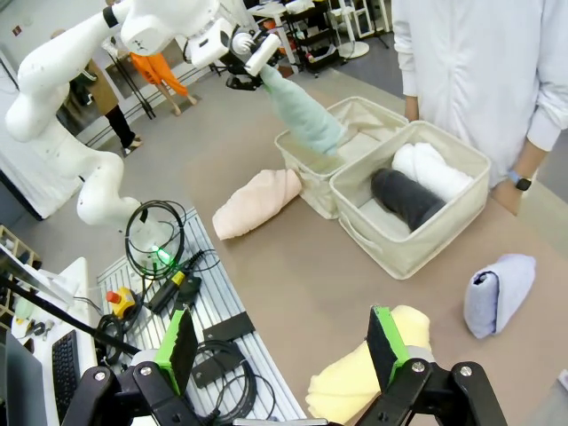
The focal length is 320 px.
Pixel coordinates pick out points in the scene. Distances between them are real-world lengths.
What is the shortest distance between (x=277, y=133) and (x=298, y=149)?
0.783 ft

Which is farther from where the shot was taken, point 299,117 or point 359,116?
point 359,116

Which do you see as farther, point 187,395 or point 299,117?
point 187,395

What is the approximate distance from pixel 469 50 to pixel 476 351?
1.828 feet

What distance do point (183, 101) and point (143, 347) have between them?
3.67 m

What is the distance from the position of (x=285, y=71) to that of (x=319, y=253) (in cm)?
312.9

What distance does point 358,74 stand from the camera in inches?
111.35

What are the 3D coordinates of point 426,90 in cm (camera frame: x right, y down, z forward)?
(33.6, -30.6, 66.5)

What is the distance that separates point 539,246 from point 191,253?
993 mm

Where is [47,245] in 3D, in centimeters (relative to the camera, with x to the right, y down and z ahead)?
(-262.4, 28.5, 287.5)

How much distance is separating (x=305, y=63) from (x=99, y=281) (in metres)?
2.86

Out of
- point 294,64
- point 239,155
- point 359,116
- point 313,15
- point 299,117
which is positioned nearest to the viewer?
point 299,117

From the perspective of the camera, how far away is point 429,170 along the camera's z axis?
62.4 centimetres

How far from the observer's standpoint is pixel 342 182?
0.66 metres

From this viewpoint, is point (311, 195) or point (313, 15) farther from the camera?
point (313, 15)

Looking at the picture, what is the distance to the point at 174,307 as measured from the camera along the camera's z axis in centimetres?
91.2

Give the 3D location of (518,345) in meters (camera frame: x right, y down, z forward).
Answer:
(0.423, 0.227, 0.436)

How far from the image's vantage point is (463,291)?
21.28 inches

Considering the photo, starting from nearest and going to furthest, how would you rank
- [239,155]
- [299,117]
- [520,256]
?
[520,256] < [299,117] < [239,155]

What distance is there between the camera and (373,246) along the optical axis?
0.59 metres

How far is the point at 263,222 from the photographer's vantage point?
792mm

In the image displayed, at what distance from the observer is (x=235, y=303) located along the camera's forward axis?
34.18 inches

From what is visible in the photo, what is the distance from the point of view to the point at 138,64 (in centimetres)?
314.3
